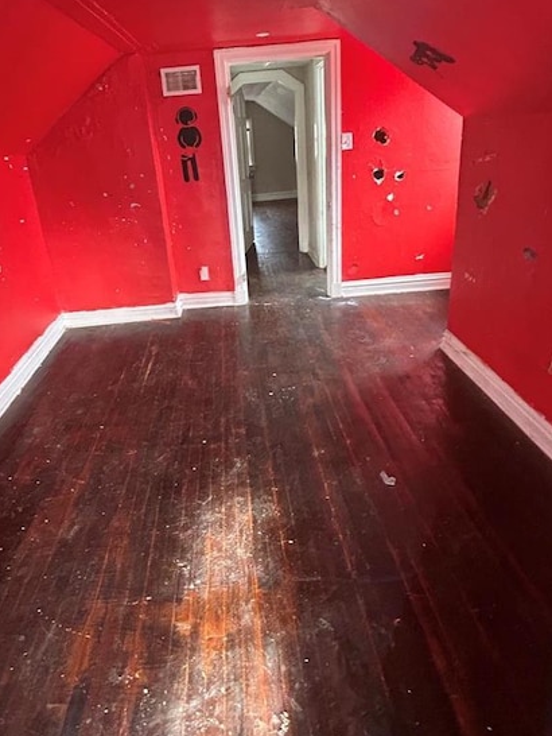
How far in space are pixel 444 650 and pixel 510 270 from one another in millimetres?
1607

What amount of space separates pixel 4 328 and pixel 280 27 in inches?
94.4

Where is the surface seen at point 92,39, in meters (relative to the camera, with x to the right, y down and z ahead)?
(-0.96, -1.71, 2.36)

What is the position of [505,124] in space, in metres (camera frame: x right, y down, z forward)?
(1.02, -1.10, 2.23)

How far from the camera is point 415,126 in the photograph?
3.45 metres

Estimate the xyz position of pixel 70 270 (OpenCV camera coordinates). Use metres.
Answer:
(-1.54, -0.74, 3.59)

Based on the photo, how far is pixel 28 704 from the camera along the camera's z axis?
1403 mm

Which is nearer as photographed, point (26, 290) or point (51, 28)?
point (51, 28)

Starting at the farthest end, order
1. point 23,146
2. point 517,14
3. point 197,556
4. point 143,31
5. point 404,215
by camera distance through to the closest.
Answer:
point 404,215
point 23,146
point 143,31
point 197,556
point 517,14

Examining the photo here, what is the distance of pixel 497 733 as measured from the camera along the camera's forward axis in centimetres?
136

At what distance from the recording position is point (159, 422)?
8.41ft

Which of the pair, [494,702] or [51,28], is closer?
[494,702]

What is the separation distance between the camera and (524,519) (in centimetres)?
194

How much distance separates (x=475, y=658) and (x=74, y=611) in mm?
1165

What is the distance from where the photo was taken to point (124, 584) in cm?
173

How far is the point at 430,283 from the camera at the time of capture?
4.03 m

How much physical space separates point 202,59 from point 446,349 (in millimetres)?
2489

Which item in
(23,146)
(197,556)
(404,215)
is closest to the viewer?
(197,556)

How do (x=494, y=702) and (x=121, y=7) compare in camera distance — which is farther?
(x=121, y=7)

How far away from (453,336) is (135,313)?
225 centimetres

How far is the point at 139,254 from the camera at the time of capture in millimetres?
3587

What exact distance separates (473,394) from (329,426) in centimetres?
78

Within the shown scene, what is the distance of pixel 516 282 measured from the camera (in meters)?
2.35
